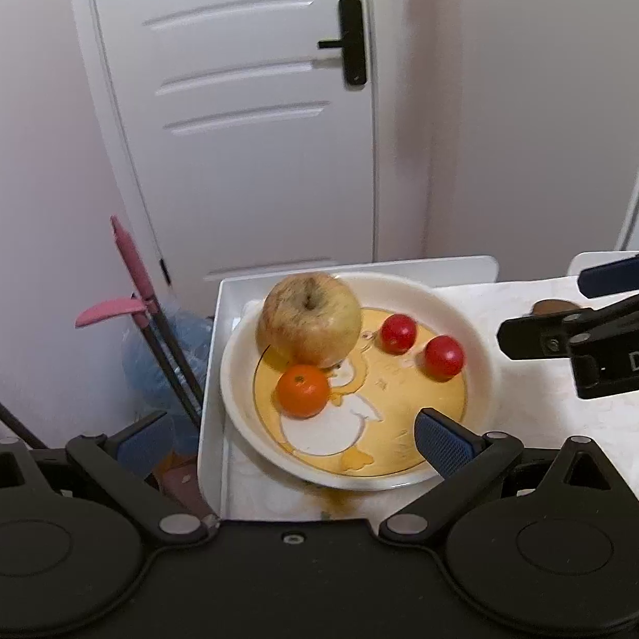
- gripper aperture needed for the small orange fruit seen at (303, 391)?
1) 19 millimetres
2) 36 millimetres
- 2
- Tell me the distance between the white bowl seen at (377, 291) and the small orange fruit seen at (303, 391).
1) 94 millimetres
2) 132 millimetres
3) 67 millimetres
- 2
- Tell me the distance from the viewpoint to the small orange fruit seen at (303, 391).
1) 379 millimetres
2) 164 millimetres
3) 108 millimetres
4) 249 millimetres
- 4
